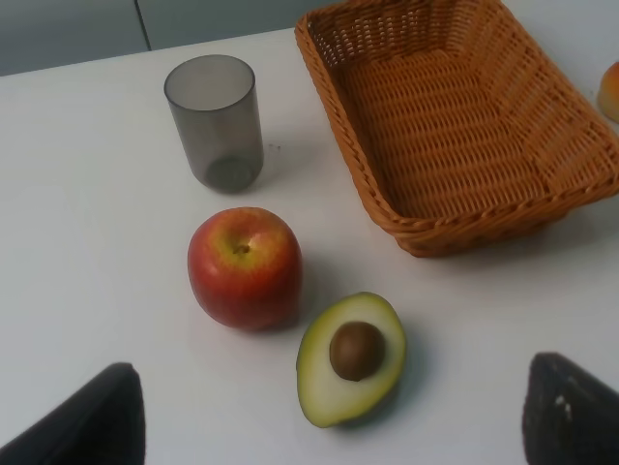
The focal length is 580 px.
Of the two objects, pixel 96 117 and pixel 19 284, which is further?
pixel 96 117

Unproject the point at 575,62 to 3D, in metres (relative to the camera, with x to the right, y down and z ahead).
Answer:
(0.267, -0.178, 0.607)

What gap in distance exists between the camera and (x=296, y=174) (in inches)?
20.54

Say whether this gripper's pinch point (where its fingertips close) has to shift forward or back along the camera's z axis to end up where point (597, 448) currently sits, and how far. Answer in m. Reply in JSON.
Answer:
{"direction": "back", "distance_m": 0.029}

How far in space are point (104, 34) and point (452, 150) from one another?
0.429m

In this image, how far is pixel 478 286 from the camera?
0.448m

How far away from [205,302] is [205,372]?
0.172ft

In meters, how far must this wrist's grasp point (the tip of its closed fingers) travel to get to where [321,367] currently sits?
0.254

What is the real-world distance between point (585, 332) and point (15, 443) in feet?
1.349

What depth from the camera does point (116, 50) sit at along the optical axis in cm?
70.0

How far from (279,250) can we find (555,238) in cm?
23.4

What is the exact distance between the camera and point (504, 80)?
537mm

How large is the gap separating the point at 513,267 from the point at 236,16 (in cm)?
44.6

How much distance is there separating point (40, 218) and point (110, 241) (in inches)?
2.68

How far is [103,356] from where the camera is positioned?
16.41 inches

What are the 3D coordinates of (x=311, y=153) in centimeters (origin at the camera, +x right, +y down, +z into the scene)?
(-0.3, -7.6, 53.8)

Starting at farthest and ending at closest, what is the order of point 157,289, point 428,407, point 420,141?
point 420,141 → point 157,289 → point 428,407

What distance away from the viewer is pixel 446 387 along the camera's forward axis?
399 millimetres

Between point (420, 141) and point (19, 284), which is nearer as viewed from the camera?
point (19, 284)

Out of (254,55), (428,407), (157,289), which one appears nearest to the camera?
(428,407)

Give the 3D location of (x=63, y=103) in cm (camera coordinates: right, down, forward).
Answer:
(-24.8, -13.1, 58.4)

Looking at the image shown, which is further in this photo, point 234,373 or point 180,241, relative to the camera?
point 180,241

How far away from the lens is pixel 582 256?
46.4 cm

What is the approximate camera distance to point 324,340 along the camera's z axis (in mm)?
383

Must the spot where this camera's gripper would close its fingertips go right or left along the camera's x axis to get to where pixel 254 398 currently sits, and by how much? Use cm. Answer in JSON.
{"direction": "left", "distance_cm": 4.4}

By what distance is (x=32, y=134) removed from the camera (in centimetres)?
55.6

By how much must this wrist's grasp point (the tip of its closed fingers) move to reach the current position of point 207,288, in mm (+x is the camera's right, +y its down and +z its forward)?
(-74, 4, 258)
